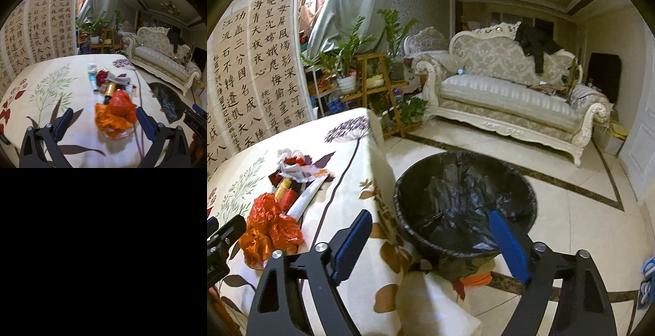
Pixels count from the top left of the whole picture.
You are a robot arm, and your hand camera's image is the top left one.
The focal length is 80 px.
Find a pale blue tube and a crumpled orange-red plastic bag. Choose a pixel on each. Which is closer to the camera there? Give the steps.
Pale blue tube: at (92, 81), depth: about 25.7 cm
Crumpled orange-red plastic bag: at (115, 113), depth: about 14.8 cm
Depths: 14.8 < 25.7
Closer to the camera: crumpled orange-red plastic bag
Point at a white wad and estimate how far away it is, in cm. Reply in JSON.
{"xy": [92, 68], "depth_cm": 29.3}
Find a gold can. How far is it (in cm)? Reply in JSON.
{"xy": [110, 89], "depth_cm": 21.6}
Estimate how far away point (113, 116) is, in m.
0.14
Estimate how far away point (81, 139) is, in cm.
13.5
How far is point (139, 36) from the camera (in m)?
1.54
